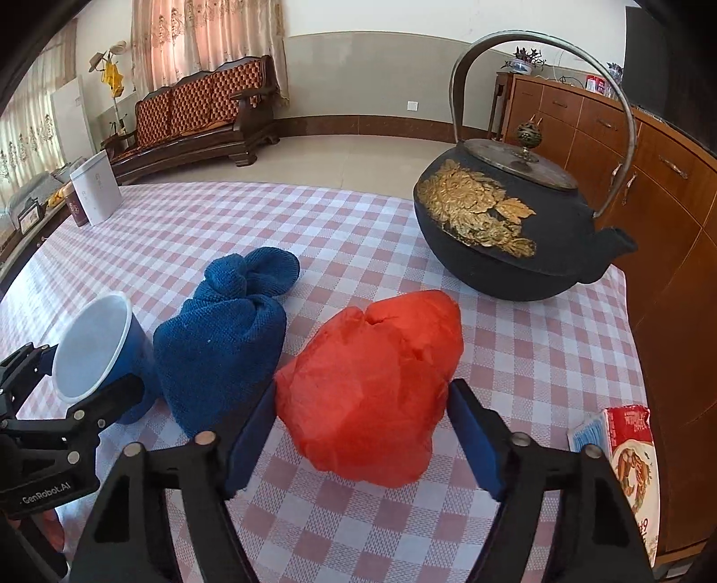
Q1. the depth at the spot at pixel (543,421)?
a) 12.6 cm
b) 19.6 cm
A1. a

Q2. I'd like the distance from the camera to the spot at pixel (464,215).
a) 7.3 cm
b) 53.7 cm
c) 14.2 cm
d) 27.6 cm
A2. c

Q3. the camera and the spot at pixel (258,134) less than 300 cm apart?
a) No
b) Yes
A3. b

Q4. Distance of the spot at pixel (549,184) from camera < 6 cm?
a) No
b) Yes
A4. a

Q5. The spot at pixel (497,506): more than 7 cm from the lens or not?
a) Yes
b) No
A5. a

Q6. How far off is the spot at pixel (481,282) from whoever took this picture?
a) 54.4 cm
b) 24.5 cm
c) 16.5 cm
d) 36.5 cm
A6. c

